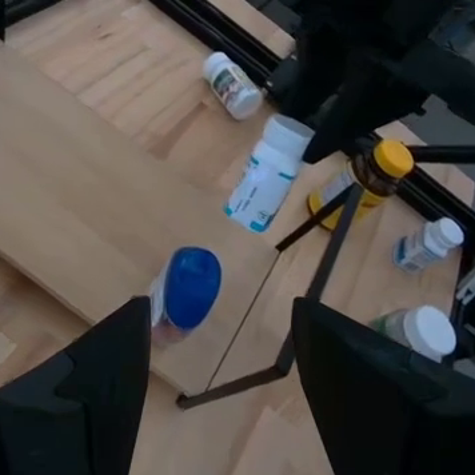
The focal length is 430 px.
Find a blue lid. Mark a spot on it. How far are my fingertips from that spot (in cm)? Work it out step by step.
Where the fingertips would meet: at (227, 319), depth: about 11.0 cm
Blue lid: at (194, 272), depth: about 33.1 cm
Ahead = object depth - fingertip depth = 33.1 - 11.0 = 22.1 cm
Right of the fingertips: about -0.5 cm
Down from the fingertips: about 0.3 cm
Distance = sqrt(ahead^2 + right^2 + down^2) = sqrt(22.1^2 + (-0.5)^2 + 0.3^2) = 22.1 cm
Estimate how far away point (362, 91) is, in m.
0.267
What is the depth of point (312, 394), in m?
0.092
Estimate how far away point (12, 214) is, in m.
0.397
